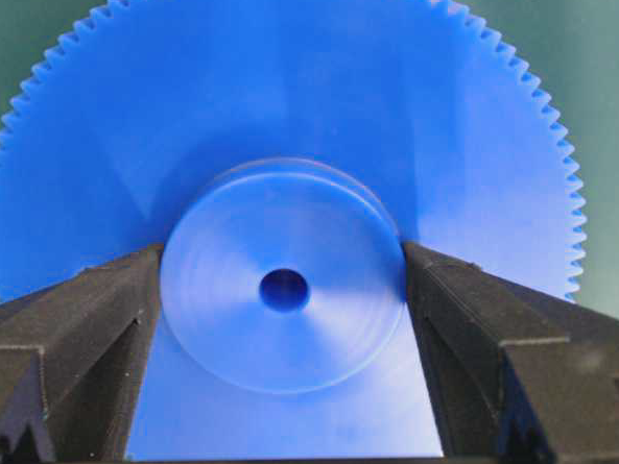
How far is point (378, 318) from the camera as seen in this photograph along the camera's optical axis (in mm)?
164

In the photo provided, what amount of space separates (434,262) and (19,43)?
0.168 m

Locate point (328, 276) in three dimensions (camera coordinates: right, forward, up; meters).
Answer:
(0.005, 0.161, -0.011)

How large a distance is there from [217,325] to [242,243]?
0.076ft

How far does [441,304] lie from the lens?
0.127 meters

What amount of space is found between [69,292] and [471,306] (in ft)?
0.243

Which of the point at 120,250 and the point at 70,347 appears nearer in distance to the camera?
the point at 70,347

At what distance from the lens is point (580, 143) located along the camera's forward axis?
231 millimetres

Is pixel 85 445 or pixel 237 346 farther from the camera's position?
pixel 237 346

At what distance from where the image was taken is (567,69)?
0.730ft

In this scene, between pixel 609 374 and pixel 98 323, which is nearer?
pixel 609 374

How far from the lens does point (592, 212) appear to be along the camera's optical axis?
24.1 cm

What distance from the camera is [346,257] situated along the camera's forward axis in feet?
0.521

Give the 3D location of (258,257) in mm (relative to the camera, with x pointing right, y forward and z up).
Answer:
(-12, 159, -6)

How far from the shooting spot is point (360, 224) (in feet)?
0.512

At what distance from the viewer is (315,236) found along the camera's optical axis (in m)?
0.157

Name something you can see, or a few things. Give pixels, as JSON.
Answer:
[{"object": "large gear", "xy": [294, 142]}]
